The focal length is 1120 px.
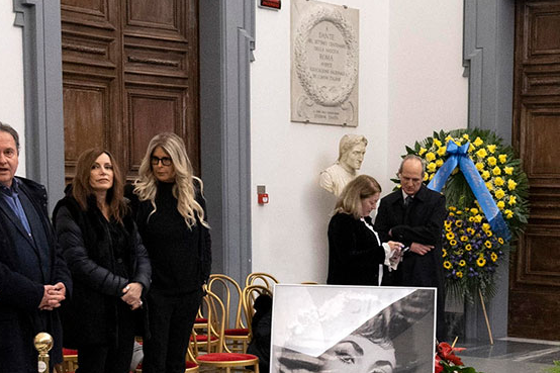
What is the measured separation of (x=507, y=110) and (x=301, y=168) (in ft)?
6.70

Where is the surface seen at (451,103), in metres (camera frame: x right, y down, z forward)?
(1.55, -0.75, 10.13)

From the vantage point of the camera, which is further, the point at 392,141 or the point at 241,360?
the point at 392,141

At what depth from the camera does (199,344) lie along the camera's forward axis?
6.94 meters

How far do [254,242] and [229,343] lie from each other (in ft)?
5.80

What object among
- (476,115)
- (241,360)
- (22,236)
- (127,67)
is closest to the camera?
(22,236)

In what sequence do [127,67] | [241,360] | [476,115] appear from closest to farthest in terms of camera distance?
[241,360], [127,67], [476,115]

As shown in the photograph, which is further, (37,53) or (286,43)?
(286,43)

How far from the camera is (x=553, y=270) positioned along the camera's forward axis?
9.88 metres

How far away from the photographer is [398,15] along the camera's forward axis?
10.5m

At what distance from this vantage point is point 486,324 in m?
9.81

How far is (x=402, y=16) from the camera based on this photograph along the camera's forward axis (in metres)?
10.4

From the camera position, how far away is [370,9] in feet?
33.6

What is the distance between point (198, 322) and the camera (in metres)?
7.02

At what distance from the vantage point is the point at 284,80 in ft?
30.2

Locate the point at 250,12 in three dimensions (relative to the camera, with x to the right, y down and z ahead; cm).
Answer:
(-23, -134, 881)

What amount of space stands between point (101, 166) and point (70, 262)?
46 cm

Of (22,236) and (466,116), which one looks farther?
(466,116)

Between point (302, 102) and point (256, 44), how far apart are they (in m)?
0.70

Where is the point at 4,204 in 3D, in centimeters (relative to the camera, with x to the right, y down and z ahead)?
(-111, 8, 458)

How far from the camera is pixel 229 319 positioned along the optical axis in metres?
8.43

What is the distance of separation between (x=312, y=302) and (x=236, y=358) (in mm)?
2257

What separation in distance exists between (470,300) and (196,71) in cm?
310
